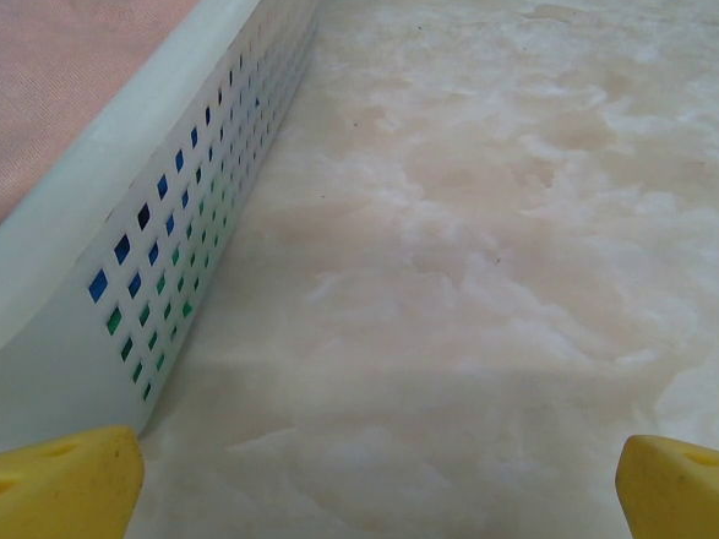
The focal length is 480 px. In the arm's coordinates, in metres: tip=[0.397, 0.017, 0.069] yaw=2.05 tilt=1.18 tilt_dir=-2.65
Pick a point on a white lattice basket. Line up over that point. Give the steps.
White lattice basket: at (174, 214)
Where the gripper would land: (382, 532)
Error right in the picture ~ -0.056 m
Error up in the picture ~ 0.064 m
Picture right, in the arm's axes = (cos(yaw), sin(yaw)) = (cos(2.05), sin(2.05)) = (-0.461, 0.887)
Picture up, in the arm's axes = (-sin(yaw), cos(yaw)) = (-0.887, -0.461)
Move = error right * picture right + error up * picture up = -0.056 * (-0.461, 0.887) + 0.064 * (-0.887, -0.461) = (-0.031, -0.079) m
Target = tip + move = (0.397, 0.017) + (-0.031, -0.079) = (0.366, -0.062) m
Length of the move = sqrt((-0.031)**2 + (-0.079)**2) = 0.085 m
Lined up already (within 0.02 m)? 0.085 >= 0.02, so no
